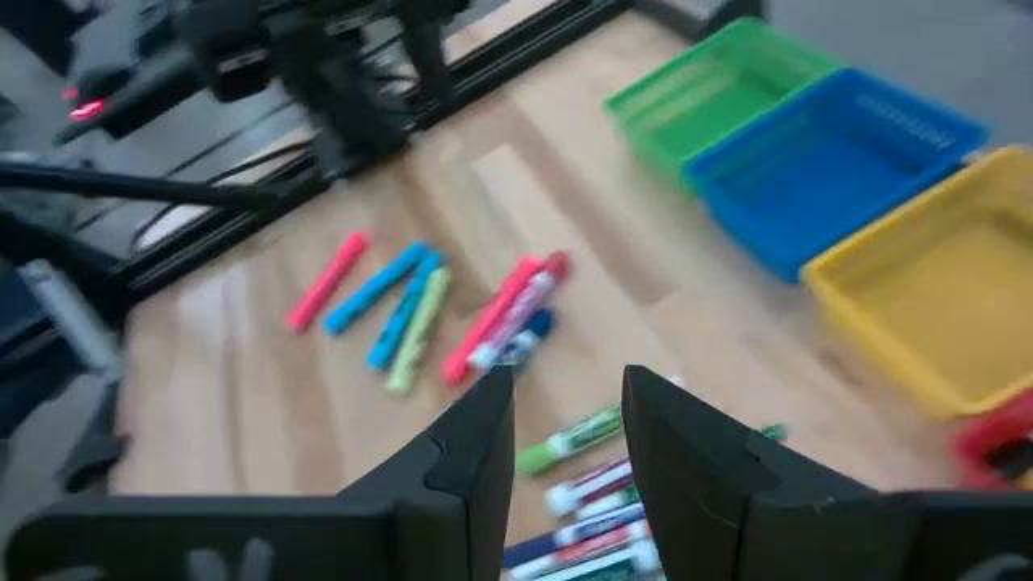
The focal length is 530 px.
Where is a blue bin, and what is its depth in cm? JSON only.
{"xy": [859, 144], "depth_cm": 41.4}
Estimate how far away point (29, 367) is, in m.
0.639
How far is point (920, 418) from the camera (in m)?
0.305
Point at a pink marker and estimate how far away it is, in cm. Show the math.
Pixel: (302, 313)
Edge pixels: (291, 328), (365, 232)
Size in pixels = √((365 − 291)² + (328 − 232)²) = 121 px
Physical size ≈ 12.2 cm
Distance from the camera = focal length × physical size / size in pixels = 530 × 12.2 / 121 = 53.4 cm
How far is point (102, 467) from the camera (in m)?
0.502
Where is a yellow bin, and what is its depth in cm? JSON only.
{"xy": [920, 284], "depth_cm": 34.3}
